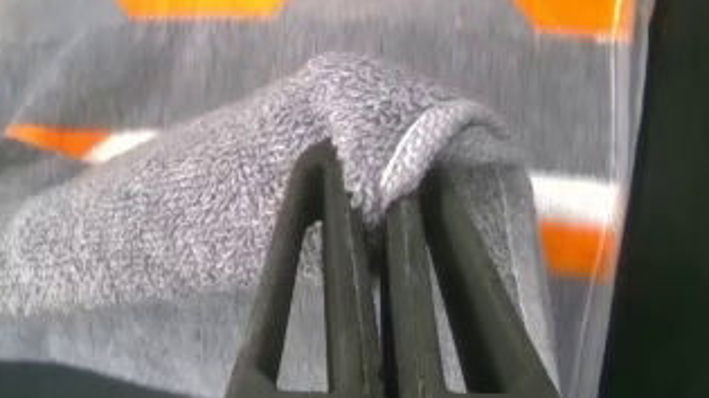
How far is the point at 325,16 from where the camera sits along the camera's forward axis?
269mm

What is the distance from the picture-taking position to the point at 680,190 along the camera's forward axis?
0.231m

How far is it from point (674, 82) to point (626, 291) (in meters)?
0.067

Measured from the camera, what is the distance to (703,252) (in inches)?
8.94

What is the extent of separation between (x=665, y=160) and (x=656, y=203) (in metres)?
0.014

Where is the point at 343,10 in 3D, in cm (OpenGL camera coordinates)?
(-0.5, 6.9, -26.7)

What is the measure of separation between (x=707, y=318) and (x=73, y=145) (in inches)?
9.57

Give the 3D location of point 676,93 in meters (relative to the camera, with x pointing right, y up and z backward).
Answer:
(0.100, 0.033, -0.235)

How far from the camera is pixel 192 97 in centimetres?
28.5

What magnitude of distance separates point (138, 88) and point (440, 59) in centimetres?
12.5

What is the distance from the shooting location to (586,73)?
239mm

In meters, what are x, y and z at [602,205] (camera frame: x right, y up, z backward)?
(0.076, -0.002, -0.230)

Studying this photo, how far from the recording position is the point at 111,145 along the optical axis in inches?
11.57

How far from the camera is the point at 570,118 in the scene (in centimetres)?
23.9

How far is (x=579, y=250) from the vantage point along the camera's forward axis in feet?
0.759

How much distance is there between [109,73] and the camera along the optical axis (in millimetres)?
300

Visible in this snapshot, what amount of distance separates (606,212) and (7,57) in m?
0.258
